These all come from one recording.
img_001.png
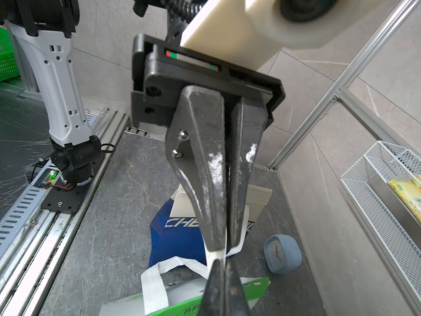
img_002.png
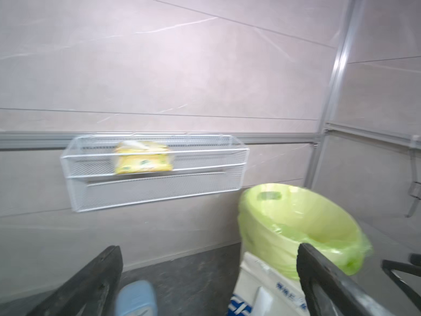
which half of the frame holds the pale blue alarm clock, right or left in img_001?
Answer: Right.
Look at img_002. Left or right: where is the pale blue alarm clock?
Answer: Left.
